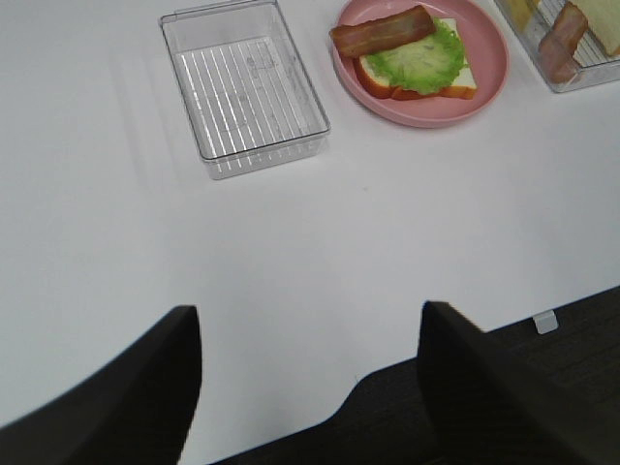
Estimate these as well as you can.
Between the spot at (101,294) and the spot at (540,82), what's closest to the camera?
a: the spot at (540,82)
b: the spot at (101,294)
Answer: b
Tell me whether the spot at (59,130) is closer to the camera than the plate at (491,60).
a: No
b: Yes
Answer: b
